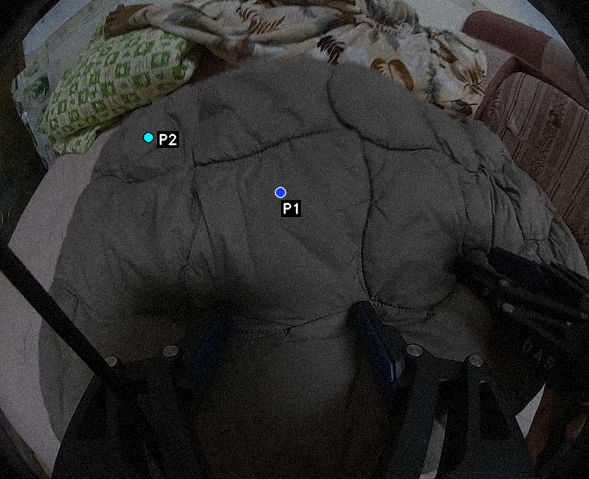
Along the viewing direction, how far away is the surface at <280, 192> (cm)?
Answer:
11.0cm.
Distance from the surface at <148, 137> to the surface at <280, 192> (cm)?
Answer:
11.7cm.
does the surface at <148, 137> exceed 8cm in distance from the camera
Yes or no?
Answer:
Yes.
